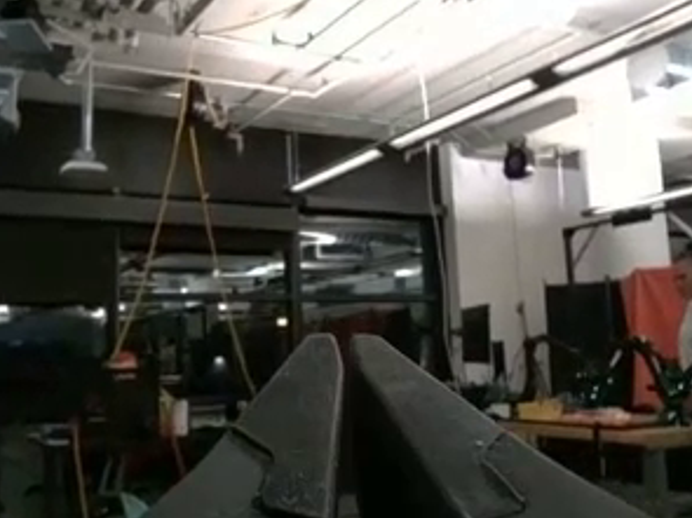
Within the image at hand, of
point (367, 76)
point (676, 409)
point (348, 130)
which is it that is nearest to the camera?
point (676, 409)

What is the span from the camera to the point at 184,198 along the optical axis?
503.1 cm

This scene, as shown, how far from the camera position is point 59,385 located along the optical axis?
4216 millimetres

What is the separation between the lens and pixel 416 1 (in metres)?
3.873

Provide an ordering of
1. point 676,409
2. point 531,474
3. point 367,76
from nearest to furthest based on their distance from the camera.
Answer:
point 531,474 < point 676,409 < point 367,76

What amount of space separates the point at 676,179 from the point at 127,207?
3.629 metres

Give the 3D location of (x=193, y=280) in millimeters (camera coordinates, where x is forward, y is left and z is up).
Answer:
(4953, 1006, -135)

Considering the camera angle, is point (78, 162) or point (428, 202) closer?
point (78, 162)

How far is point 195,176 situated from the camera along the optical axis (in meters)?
5.112

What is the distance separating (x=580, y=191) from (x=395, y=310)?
5.093ft

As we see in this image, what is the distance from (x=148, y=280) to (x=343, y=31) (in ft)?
6.460

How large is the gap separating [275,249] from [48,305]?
155.8cm

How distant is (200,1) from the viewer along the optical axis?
144.80 inches

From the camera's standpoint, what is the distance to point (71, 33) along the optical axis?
3.651 m

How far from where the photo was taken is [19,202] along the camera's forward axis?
450.9 cm

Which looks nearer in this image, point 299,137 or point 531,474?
point 531,474

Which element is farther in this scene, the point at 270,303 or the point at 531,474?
the point at 270,303

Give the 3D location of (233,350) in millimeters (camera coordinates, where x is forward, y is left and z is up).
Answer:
(4978, 745, -595)

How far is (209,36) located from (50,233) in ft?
5.234

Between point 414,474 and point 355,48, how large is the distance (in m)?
4.384

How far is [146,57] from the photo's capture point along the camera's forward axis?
411.6 centimetres

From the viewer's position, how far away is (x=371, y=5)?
3.869m

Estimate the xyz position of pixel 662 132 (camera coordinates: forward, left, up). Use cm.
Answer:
(518.8, -207.1, 83.8)
